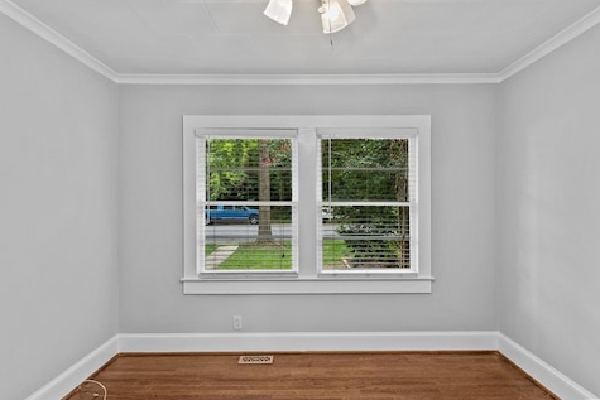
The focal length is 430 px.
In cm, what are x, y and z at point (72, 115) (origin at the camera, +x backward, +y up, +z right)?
(-322, 62, -167)

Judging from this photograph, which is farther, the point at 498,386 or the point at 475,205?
the point at 475,205

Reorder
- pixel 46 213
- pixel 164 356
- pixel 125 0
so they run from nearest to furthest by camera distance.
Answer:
1. pixel 125 0
2. pixel 46 213
3. pixel 164 356

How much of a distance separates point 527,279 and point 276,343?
7.18 ft

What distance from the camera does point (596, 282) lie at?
258cm

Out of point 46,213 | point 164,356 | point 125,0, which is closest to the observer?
point 125,0

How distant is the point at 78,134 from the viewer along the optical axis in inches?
130

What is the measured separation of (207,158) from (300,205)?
0.94 metres

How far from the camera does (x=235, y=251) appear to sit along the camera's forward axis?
13.0ft

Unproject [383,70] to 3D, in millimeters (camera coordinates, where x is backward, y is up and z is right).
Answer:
(-3661, 1107, 712)

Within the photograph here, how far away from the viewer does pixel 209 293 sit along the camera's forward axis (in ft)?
12.7

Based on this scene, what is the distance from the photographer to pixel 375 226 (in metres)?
3.94

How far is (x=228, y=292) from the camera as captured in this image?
12.8 ft

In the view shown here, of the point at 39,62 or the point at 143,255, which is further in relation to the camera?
the point at 143,255

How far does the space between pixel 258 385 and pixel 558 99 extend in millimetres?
2988

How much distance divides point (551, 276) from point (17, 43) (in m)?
3.82

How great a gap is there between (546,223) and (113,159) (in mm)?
3556

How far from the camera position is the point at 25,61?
2.70 meters

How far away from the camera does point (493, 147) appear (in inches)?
152

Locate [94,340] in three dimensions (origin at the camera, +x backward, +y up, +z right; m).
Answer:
(-3.53, -1.14, -1.67)

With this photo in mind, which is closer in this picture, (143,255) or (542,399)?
(542,399)

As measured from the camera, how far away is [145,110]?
3915 millimetres

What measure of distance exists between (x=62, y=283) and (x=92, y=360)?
0.79 meters
